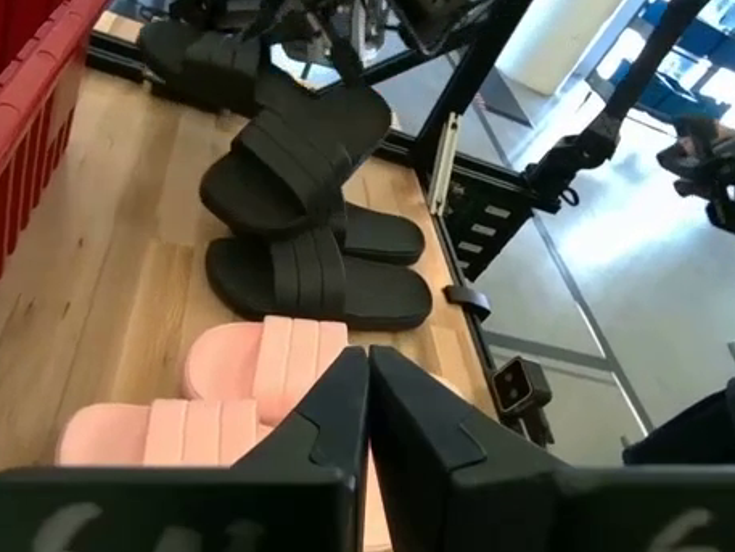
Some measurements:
Query: How long would a straight line from the spot at <682, 327> to the spot at <620, 354> be?
Options: 41 cm | 23 cm | 75 cm
Result: 75 cm
Query: how far apart the spot at <420, 232> and the spot at <484, 407>
Options: 23 cm | 15 cm
Result: 23 cm
Query: which one is more distant the spot at <620, 354> or the spot at <234, 179>
Options: the spot at <620, 354> | the spot at <234, 179>
Result: the spot at <620, 354>
Query: What's the distance from my viewpoint to the spot at <594, 330>?
Options: 261 cm | 400 cm | 613 cm | 939 cm
Result: 261 cm
